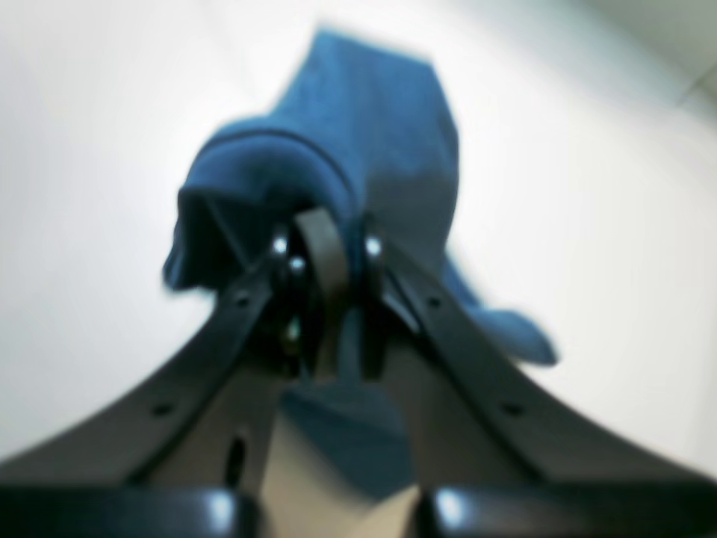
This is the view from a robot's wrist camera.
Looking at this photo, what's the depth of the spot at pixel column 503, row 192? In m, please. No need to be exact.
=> Approximately 0.39 m.
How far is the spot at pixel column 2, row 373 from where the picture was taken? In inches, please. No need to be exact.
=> Approximately 10 in.
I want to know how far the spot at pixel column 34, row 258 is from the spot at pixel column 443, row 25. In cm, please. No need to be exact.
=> Approximately 44 cm.
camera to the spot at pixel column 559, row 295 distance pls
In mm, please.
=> Approximately 368 mm.
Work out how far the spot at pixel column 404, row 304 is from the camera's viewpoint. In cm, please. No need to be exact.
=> Approximately 9 cm.
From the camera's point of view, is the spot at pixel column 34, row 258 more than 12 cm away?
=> Yes.
